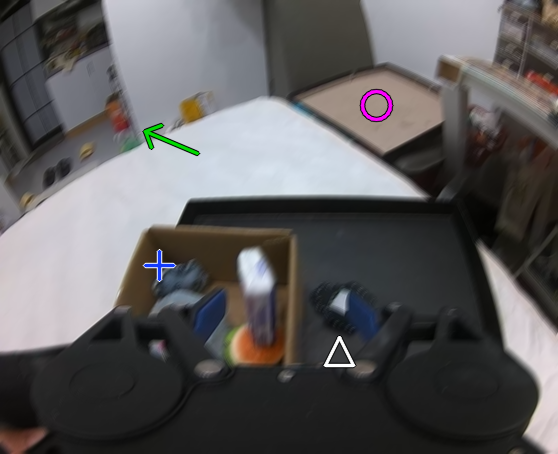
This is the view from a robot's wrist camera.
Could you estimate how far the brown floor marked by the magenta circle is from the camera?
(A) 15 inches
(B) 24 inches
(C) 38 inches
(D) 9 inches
B
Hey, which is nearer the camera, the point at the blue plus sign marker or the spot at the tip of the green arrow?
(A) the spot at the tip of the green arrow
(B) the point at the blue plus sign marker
B
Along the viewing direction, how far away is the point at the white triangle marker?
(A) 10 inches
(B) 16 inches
A
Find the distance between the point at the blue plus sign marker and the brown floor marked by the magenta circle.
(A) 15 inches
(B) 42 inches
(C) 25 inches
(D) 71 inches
C
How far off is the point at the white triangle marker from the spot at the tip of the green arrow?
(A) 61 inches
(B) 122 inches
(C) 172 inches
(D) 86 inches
A
